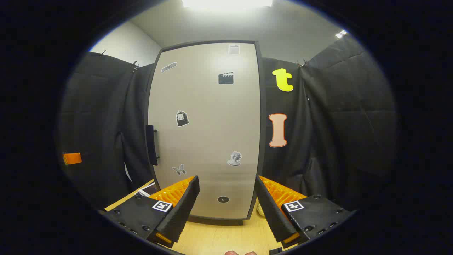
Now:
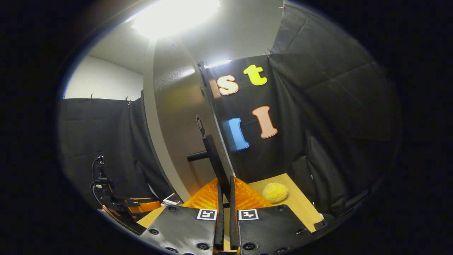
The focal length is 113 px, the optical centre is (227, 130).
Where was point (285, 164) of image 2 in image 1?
[279, 177]
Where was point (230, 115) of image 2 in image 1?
hidden
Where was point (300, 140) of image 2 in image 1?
[303, 158]
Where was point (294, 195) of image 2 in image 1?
hidden
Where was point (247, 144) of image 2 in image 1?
hidden
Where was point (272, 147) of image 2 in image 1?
[274, 156]
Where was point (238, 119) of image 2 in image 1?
hidden
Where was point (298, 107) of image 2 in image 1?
[313, 125]
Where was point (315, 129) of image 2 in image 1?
[322, 152]
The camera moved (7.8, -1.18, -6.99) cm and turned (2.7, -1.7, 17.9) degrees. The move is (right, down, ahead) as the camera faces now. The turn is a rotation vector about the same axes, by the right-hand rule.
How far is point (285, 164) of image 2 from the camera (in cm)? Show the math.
Same point in image 1: (279, 177)
Lens distortion: too large to triangulate
Depth ≈ 78.4 cm
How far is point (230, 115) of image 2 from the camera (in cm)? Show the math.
Same point in image 1: hidden, so can't triangulate
Depth ≈ 84.3 cm
